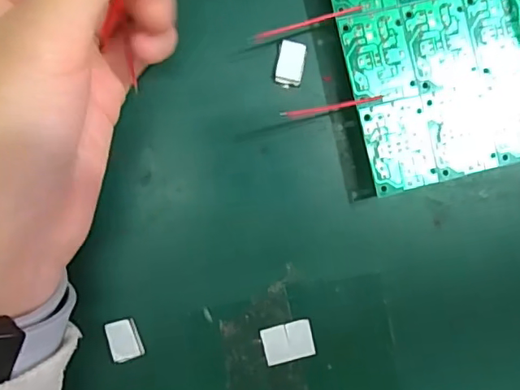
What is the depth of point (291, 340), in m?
0.212
